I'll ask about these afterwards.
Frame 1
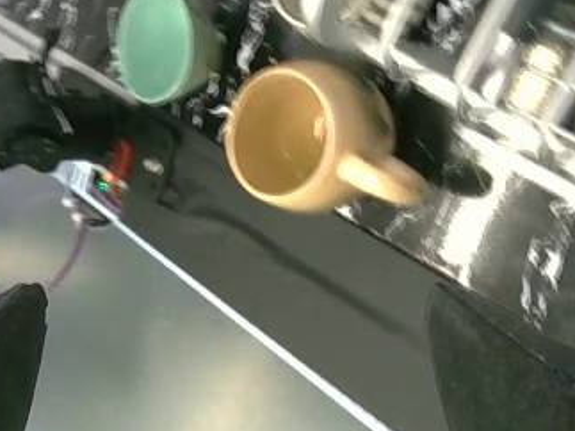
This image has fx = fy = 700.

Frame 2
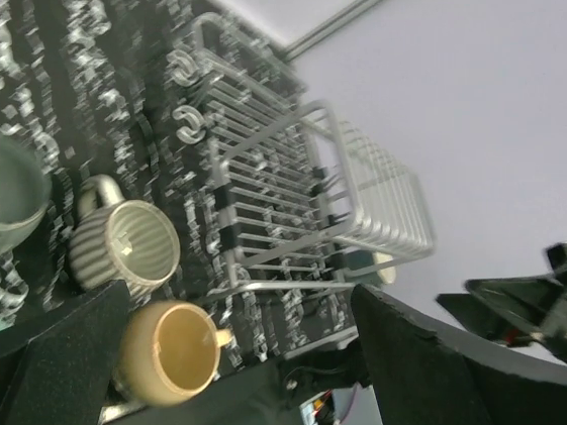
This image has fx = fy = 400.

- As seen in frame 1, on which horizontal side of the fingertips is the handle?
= right
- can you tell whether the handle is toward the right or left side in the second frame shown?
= left
